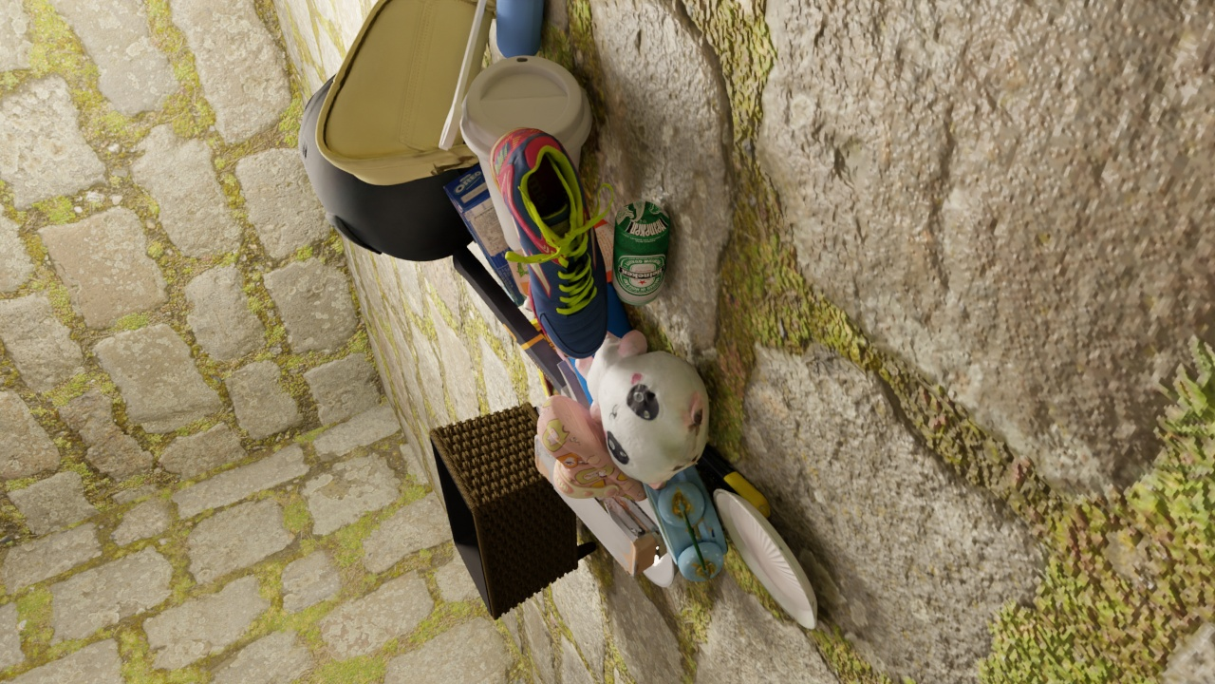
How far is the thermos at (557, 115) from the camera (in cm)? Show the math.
Edges: (520, 56), (520, 250)
True span parallel to the image plane ≈ 21.1 cm
Span in pixels = 250 − 56 = 194 px
Focal length ≈ 870 px
Depth = focal length × true span / span in pixels = 870 × 21.1 / 194 = 94.6 cm
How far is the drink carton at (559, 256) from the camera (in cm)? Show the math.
Edges: (571, 222), (571, 315)
True span parallel to the image plane ≈ 10.0 cm
Span in pixels = 315 − 222 = 93 px
Depth = focal length × true span / span in pixels = 870 × 10.0 / 93 = 93.5 cm
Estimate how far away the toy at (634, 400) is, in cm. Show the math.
Edges: (609, 332), (671, 477)
True span parallel to the image plane ≈ 16.3 cm
Span in pixels = √((671 − 609)² + (477 − 332)²) = 158 px
Depth = focal length × true span / span in pixels = 870 × 16.3 / 158 = 89.8 cm
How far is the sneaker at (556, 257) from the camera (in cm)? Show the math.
Edges: (540, 130), (578, 358)
True span parallel to the image plane ≈ 21.8 cm
Span in pixels = √((578 − 540)² + (358 − 130)²) = 231 px
Depth = focal length × true span / span in pixels = 870 × 21.8 / 231 = 82.1 cm
